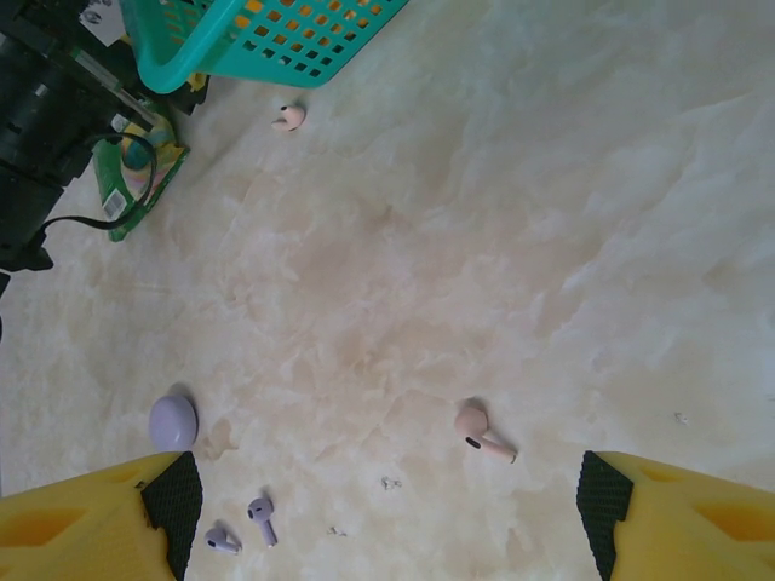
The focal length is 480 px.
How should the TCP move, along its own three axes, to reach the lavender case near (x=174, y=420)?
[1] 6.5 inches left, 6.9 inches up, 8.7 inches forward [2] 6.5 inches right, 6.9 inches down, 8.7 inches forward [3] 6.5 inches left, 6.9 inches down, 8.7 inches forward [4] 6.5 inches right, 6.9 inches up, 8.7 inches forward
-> [3] 6.5 inches left, 6.9 inches down, 8.7 inches forward
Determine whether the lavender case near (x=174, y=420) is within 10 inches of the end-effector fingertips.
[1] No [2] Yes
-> [1] No
